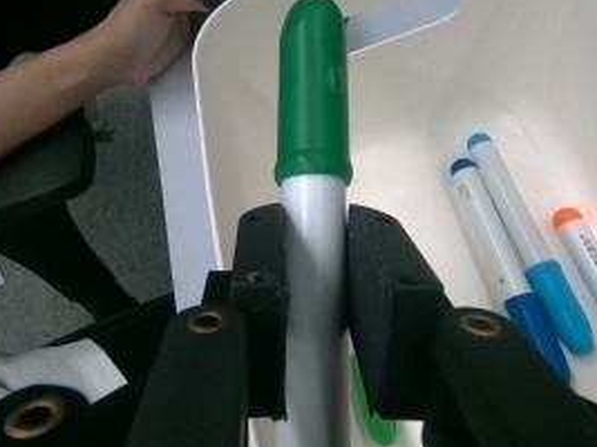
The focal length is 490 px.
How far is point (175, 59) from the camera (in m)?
0.41
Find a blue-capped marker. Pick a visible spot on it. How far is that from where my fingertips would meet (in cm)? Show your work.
Where the fingertips would meet: pixel (304, 245), depth ≈ 11.2 cm
Blue-capped marker: pixel (539, 267), depth ≈ 24.8 cm
Forward = object depth - fingertip depth = 24.8 - 11.2 = 13.6 cm
Right of the fingertips ≈ 13.2 cm
Down from the fingertips ≈ 2.1 cm
Total distance = sqrt(forward^2 + right^2 + down^2) = sqrt(13.6^2 + 13.2^2 + 2.1^2) = 19.1 cm
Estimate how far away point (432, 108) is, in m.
0.30
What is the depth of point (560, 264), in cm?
24.9
